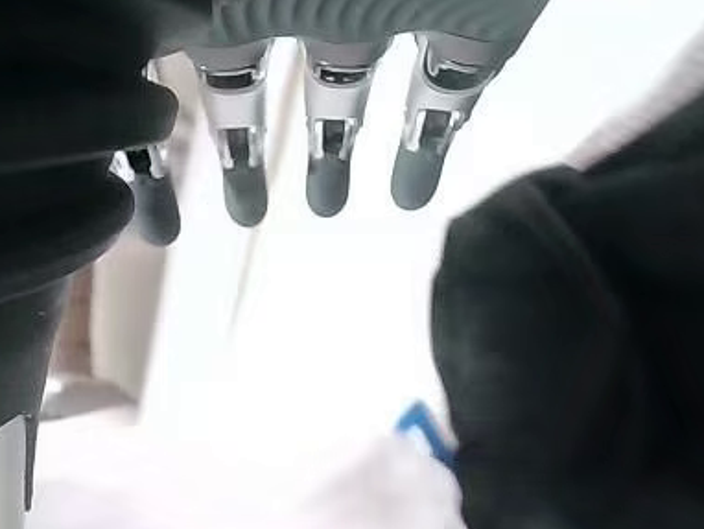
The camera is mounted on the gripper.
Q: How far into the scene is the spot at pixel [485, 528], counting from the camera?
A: ~281mm
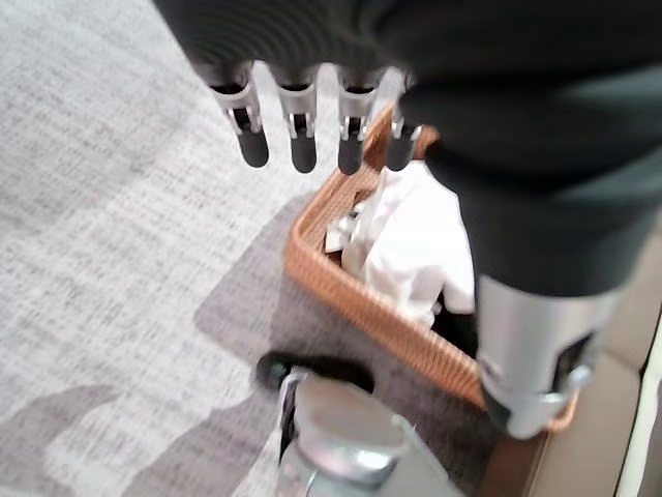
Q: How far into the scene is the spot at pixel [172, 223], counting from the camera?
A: ~597mm
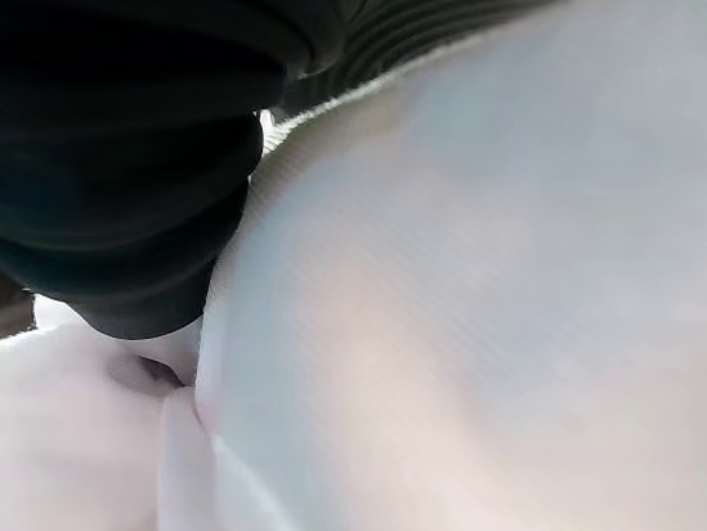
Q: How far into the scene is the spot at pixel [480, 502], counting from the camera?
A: ~81mm
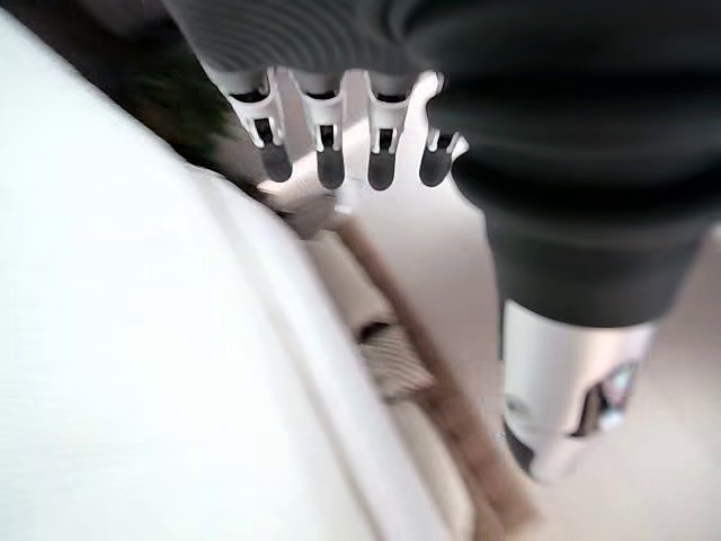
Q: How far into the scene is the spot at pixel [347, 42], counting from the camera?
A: ~78mm
